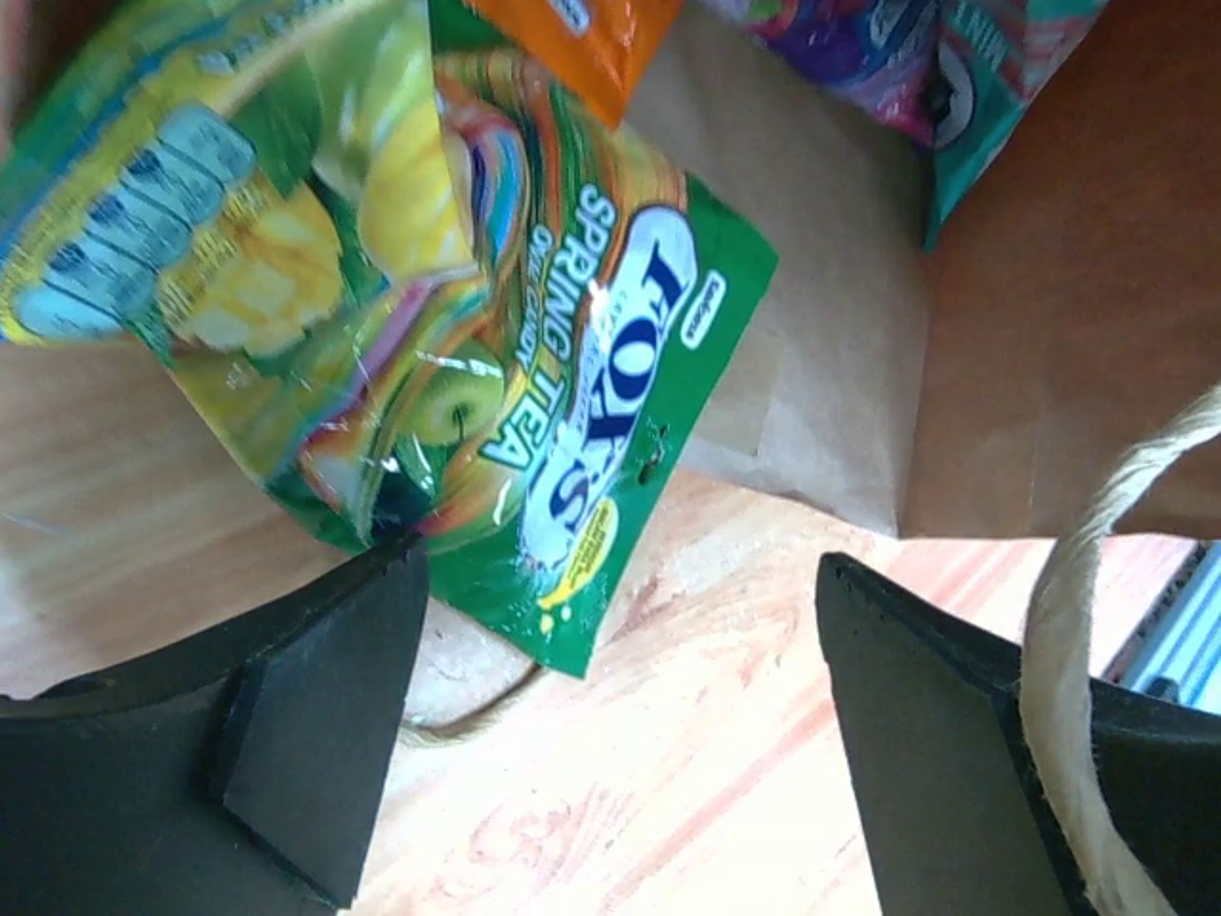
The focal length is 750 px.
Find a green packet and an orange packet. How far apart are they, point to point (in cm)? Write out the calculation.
Green packet: pixel (451, 313), depth ≈ 13.5 cm
Orange packet: pixel (600, 46), depth ≈ 18.0 cm
Offset in the image plane ≈ 7.9 cm
Depth offset = 18.0 - 13.5 = 4.5 cm
Straight-line distance = sqrt(offset in the image plane^2 + depth offset^2) = sqrt(7.9^2 + 4.5^2) = 9.1 cm
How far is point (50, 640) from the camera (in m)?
0.14
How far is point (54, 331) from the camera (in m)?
0.11
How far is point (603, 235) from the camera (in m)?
0.17
